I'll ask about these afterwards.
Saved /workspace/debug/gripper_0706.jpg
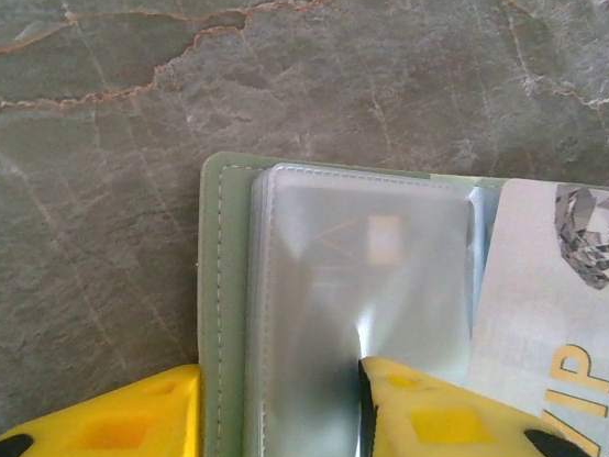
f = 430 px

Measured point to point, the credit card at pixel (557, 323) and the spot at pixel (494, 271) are 18 mm apart.
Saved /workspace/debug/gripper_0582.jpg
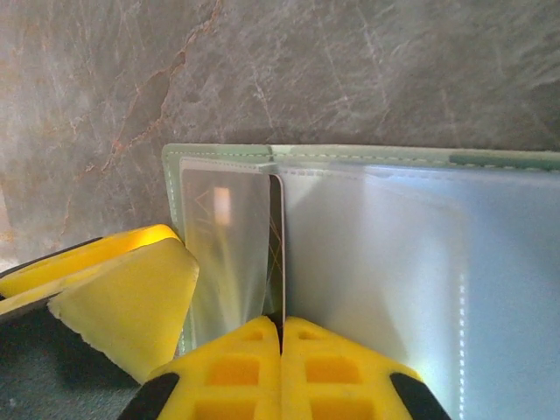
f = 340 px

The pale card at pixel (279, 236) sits 93 mm from the camera.
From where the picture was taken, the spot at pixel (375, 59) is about 72 mm away.
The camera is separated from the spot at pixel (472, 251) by 61 mm.
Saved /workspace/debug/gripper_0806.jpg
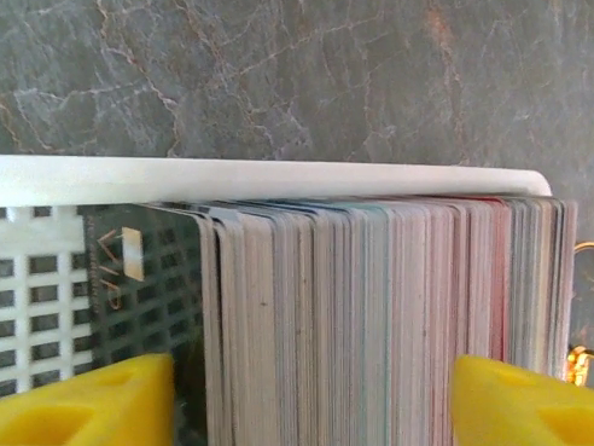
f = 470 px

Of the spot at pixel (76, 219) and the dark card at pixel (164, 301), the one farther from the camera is the spot at pixel (76, 219).
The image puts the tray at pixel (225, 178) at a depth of 102 mm.
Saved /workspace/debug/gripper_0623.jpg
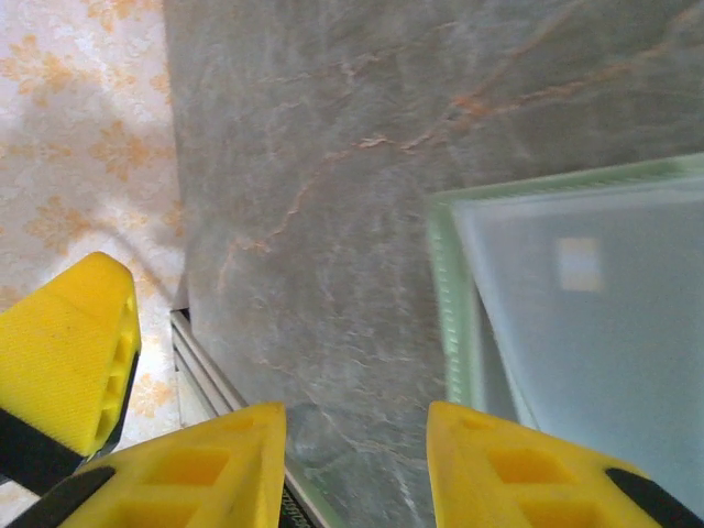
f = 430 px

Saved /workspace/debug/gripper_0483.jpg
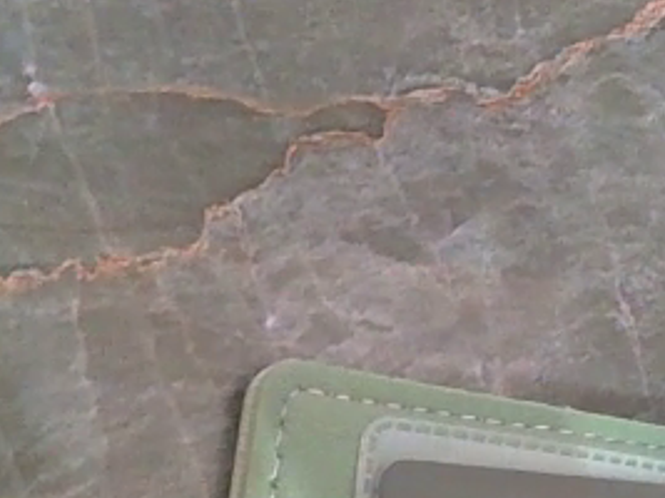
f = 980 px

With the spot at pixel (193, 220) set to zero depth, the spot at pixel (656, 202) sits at 26 mm.
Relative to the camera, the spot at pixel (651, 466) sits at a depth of 116 mm.
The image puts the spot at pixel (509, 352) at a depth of 113 mm.
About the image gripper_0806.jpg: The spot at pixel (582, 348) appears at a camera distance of 268 mm.
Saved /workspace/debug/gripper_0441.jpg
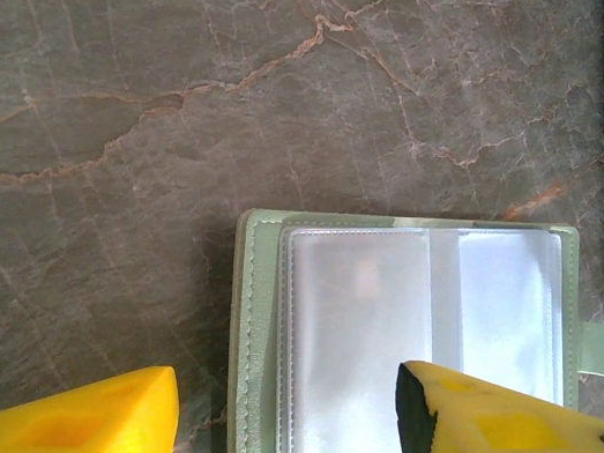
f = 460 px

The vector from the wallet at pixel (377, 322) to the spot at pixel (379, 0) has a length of 109 mm.
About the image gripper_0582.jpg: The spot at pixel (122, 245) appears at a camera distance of 128 mm.
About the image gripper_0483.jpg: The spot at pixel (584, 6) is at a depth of 128 mm.
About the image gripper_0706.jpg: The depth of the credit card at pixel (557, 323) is 103 mm.
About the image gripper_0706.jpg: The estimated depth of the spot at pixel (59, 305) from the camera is 85 mm.
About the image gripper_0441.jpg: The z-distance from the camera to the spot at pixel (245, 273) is 117 mm.
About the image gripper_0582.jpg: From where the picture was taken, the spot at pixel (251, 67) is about 96 mm away.
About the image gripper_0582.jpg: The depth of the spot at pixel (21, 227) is 355 mm.
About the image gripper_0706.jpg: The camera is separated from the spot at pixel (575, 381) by 101 mm.
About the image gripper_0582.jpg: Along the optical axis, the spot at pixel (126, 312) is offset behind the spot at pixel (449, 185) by 25 mm.
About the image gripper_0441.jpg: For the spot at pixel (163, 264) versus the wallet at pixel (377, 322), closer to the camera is the spot at pixel (163, 264).
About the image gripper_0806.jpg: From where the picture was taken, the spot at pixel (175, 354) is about 96 mm away.
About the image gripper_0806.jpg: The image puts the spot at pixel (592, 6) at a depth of 271 mm.
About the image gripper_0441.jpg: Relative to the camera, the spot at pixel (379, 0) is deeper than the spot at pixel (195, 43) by 34 mm.
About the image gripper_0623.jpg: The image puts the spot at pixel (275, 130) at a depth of 211 mm.
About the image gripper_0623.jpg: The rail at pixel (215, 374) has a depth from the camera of 366 mm.
